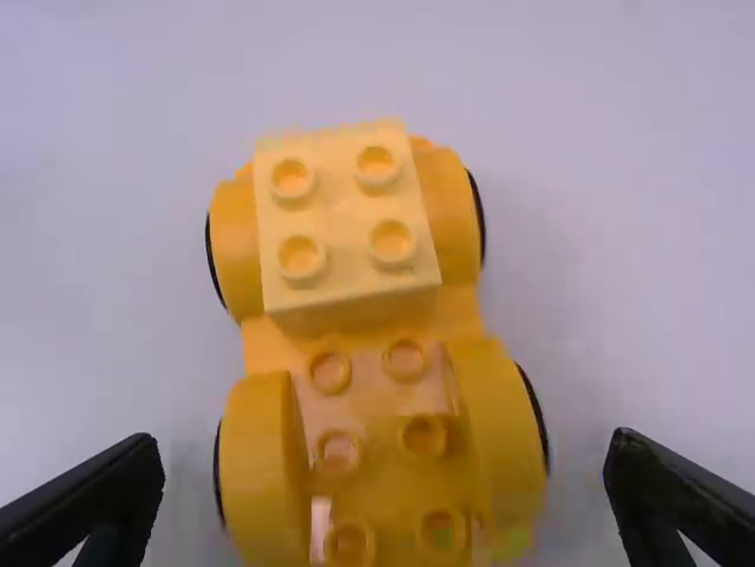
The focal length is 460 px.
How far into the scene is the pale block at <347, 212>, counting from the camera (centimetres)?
9 cm
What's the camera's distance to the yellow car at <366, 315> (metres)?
0.09 m
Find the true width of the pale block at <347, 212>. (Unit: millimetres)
32 mm
